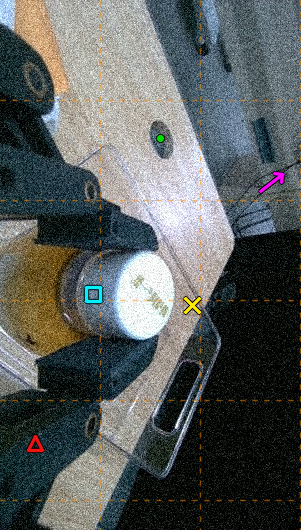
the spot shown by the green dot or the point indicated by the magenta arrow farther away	The point indicated by the magenta arrow
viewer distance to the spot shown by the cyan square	8.1 cm
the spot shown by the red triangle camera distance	5.0 cm
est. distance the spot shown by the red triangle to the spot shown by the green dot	37.8 cm
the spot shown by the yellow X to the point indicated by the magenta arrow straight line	130.6 cm
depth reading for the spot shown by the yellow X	31.7 cm
